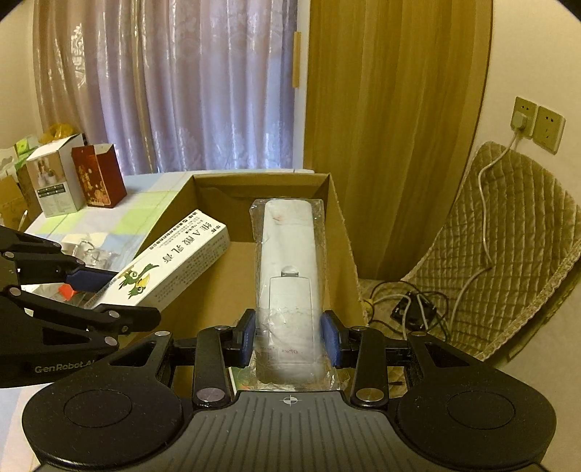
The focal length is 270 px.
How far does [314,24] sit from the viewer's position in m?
0.446

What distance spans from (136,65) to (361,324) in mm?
1600

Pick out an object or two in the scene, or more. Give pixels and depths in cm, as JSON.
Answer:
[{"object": "plastic-wrapped remote", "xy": [287, 261], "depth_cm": 16.5}]

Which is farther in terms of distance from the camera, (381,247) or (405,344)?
(381,247)

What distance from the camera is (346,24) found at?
0.442 m

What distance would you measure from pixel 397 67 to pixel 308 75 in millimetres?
217

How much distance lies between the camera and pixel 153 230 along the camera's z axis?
27.3 cm

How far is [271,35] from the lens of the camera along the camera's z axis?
3.370 feet

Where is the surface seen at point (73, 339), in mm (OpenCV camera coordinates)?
(-99, 40, 91)

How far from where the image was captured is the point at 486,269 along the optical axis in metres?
0.501

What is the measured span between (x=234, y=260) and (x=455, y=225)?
58.0cm

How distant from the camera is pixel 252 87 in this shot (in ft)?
3.998

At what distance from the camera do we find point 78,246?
1.281 feet

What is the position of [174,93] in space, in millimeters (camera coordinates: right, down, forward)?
(-620, -856, 1199)

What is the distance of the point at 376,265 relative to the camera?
912mm

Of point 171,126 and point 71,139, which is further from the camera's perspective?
point 171,126

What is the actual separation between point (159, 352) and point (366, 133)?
67.9cm

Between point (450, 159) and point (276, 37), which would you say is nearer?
point (450, 159)
